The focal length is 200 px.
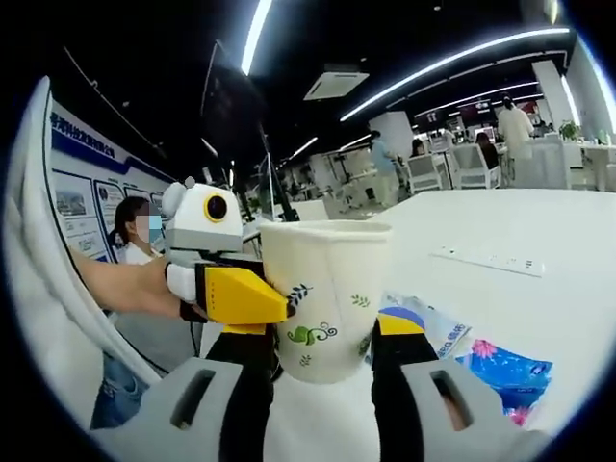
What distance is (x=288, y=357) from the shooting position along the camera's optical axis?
0.09 meters

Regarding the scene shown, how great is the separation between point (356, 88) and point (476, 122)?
247.5 cm

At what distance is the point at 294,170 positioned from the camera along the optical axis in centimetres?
532.5

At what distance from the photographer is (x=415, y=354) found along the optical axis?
6.2 centimetres

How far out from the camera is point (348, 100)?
3993 mm

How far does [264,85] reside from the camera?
2.58 meters

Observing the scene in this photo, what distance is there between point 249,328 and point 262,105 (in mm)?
621

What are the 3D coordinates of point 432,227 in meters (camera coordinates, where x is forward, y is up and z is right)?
(0.567, -0.009, 0.359)

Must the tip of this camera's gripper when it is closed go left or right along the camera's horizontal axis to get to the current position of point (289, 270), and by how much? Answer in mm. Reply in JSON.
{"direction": "left", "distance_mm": 23}

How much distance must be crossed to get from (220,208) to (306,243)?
0.13 metres

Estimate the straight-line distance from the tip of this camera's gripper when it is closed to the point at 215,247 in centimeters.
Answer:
11.5

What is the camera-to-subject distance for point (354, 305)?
78 millimetres

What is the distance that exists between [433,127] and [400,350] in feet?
12.52

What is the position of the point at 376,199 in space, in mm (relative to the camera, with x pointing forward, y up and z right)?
(4683, 598, 1390)

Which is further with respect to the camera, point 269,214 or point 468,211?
point 269,214

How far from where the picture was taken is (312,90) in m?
2.90

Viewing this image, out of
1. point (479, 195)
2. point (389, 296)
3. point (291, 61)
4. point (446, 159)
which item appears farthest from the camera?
point (446, 159)

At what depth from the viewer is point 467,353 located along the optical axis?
0.15 m

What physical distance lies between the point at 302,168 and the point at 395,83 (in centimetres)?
323.5

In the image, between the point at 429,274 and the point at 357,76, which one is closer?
the point at 429,274

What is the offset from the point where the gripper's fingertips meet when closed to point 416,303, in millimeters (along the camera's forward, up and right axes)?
(151, -71, 144)

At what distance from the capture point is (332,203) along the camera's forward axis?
16.440 ft

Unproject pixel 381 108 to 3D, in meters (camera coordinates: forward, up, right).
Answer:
(4.768, 3.235, 1.749)

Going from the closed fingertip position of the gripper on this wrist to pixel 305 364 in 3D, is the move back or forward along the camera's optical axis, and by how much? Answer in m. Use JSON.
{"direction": "back", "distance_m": 0.046}

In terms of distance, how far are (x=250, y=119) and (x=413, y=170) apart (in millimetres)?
2786

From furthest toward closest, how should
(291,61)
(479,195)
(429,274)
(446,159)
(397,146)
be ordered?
1. (397,146)
2. (446,159)
3. (291,61)
4. (479,195)
5. (429,274)

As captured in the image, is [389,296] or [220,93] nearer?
[389,296]
